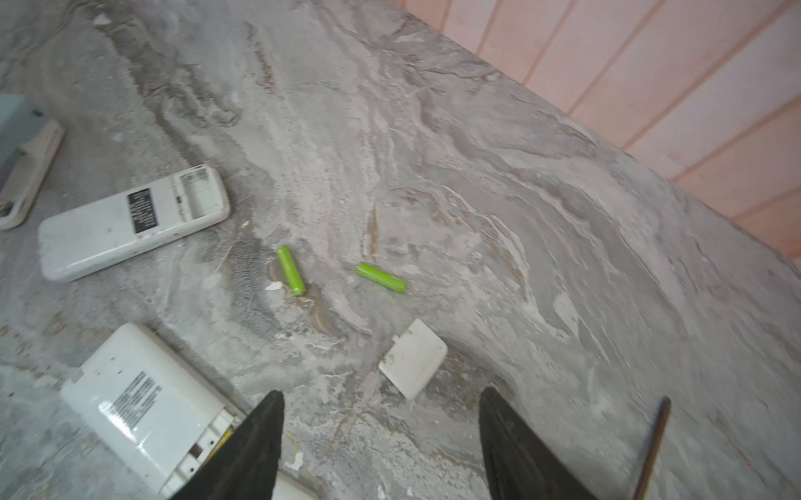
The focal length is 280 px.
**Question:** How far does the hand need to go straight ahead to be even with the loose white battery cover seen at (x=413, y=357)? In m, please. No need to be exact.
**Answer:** 0.09 metres

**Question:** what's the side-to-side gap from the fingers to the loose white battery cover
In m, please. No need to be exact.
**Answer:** 0.03 metres right

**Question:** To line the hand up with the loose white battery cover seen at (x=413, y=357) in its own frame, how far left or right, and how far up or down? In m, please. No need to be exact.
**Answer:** 0.03 metres right and 0.08 metres down

